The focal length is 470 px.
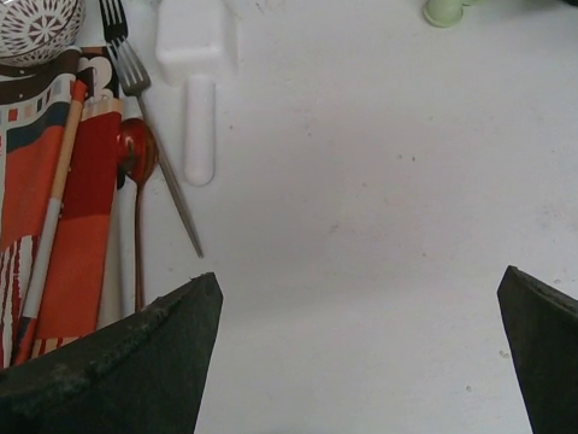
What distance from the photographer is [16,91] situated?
437mm

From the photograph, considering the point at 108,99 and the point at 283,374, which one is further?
the point at 108,99

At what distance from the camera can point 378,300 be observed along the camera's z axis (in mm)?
361

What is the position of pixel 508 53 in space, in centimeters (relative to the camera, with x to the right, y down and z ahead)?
(20.1, -15.0, 41.2)

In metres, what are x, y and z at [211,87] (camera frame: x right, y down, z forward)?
(-0.070, -0.117, 0.431)

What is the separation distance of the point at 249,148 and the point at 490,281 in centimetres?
22.7

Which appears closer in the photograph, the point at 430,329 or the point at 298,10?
the point at 430,329

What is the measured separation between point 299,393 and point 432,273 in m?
0.136

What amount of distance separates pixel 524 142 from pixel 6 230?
1.406 feet

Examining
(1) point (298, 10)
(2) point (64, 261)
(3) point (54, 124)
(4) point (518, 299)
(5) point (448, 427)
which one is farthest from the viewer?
(1) point (298, 10)

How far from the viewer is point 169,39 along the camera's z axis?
41.3 cm

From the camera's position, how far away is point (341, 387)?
34.7 cm

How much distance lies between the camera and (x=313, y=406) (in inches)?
13.59

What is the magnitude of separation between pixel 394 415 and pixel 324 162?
20.6 centimetres

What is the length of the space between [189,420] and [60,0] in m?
0.462

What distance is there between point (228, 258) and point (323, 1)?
266 mm

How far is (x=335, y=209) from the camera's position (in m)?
0.388

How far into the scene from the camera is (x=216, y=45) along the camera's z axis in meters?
0.408

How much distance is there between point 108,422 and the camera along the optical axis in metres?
0.082

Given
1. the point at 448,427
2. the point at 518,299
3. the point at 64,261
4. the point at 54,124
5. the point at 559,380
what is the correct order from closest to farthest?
the point at 559,380 → the point at 518,299 → the point at 448,427 → the point at 64,261 → the point at 54,124

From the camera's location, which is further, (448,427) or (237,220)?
(237,220)

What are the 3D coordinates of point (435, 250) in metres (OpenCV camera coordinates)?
(0.116, 0.026, 0.367)

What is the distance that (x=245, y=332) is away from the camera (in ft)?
1.208
